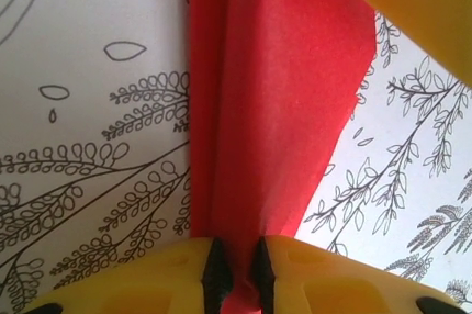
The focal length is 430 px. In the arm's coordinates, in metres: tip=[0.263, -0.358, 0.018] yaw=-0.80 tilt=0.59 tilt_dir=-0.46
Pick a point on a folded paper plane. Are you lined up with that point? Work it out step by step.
Folded paper plane: at (259, 53)
Spot straight below the gripper: (238, 253)
Gap right in the image ≈ 0.003 m
Gap up in the image ≈ 0.045 m
Image right, in the arm's axes = (cos(yaw), sin(yaw)) = (cos(-0.80), sin(-0.80)) = (0.697, -0.717)
Image up, in the arm's axes = (-sin(yaw), cos(yaw)) = (0.717, 0.697)
Move = gap right × image right + gap up × image up = 0.003 × (0.697, -0.717) + 0.045 × (0.717, 0.697) = (0.034, 0.029) m
Goal = tip + move = (0.263, -0.358) + (0.034, 0.029) = (0.297, -0.329) m
Length of the move = √(0.034² + 0.029²) = 0.045 m
Lined up (within 0.02 m)? 0.045 ≥ 0.02, so no
